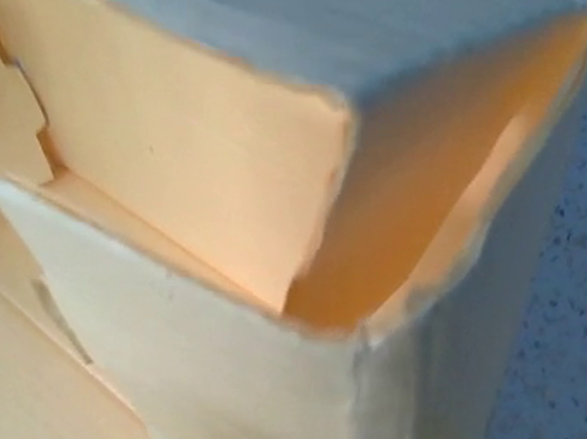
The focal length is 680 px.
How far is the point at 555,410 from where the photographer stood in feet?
0.589

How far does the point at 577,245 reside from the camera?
199 millimetres

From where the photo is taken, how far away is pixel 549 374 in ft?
0.604

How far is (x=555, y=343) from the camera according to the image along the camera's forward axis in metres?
0.188

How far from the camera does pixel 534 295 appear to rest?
195 millimetres

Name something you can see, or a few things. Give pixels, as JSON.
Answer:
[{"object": "paper box", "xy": [252, 353]}]

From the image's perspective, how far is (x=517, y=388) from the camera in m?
0.185
